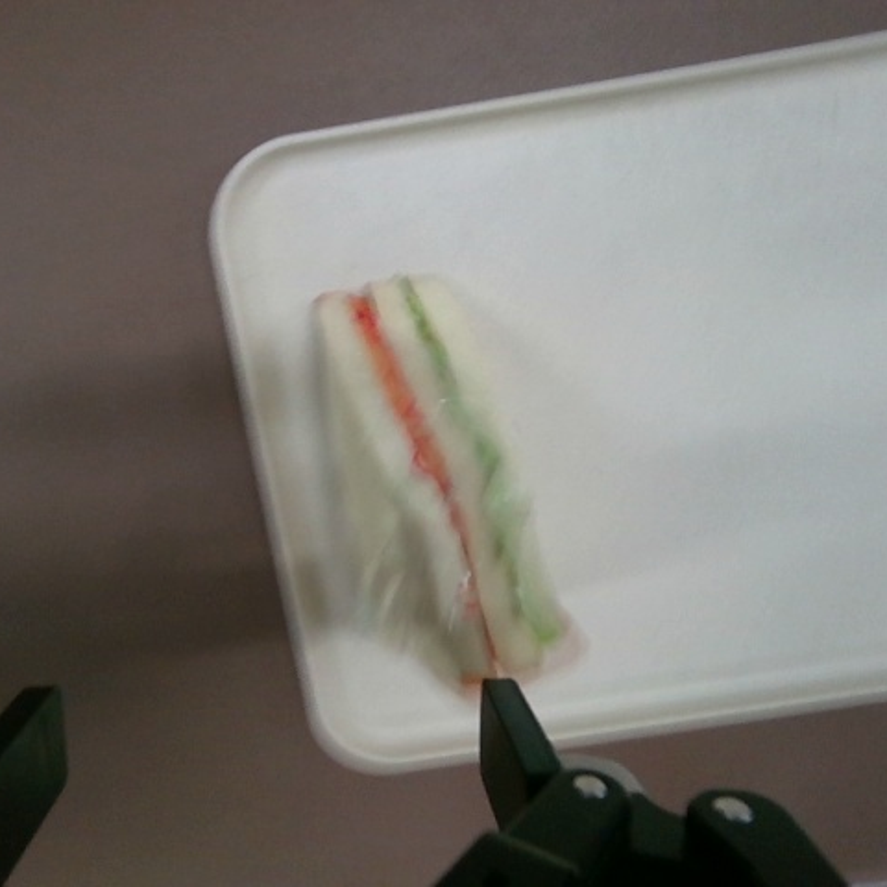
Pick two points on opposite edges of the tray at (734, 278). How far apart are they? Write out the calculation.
True span ≈ 27.7 cm
Edge pixels: (574, 90), (686, 729)
Apparent span = √((686 − 574)² + (729 − 90)²) = 649 px
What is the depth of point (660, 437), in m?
0.293
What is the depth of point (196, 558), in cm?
30.9
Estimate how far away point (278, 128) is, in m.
0.263
